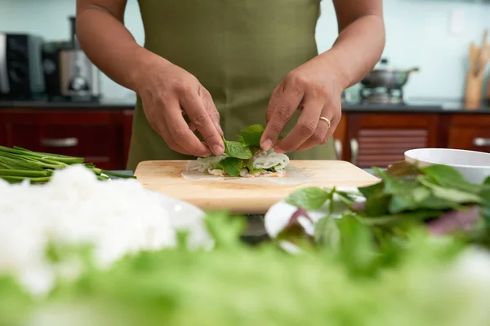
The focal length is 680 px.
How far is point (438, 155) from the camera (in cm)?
142.5
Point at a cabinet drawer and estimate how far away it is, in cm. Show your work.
Pixel: (66, 140)
Edges: (11, 134), (114, 145)
Size in the image = sqrt((114 - 11)^2 + (145 - 134)^2) = 104 px
Physical size ≈ 40.8 cm
Distance from the camera = focal length * physical size / size in the image = 680 * 40.8 / 104 = 266.8 cm
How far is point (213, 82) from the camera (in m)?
1.944
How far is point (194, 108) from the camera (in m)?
1.651
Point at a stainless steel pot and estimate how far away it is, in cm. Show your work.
Pixel: (387, 77)
Edges: (361, 81), (418, 70)
Size in the image = sqrt((418 - 361)^2 + (81 - 70)^2) = 58 px
Physical size ≈ 25.7 cm
Distance from the camera = focal length * physical size / size in the image = 680 * 25.7 / 58 = 301.3 cm
